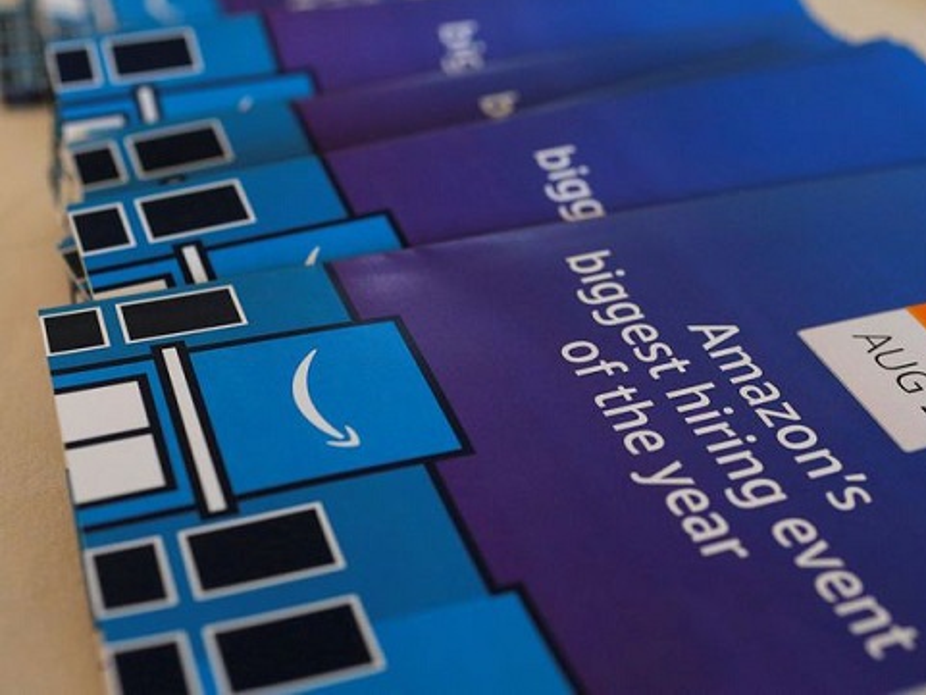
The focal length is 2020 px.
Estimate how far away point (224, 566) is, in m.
0.344
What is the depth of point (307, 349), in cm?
38.9
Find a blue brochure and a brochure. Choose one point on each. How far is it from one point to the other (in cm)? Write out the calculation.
Blue brochure: at (553, 160), depth ≈ 46.4 cm
Brochure: at (416, 104), depth ≈ 49.4 cm
Offset in the image plane ≈ 3.8 cm
Depth offset = 49.4 − 46.4 = 3.0 cm
Straight-line distance = √(offset in the image plane² + depth offset²) = √(3.8² + 3.0²) = 4.8 cm
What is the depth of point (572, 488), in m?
0.365
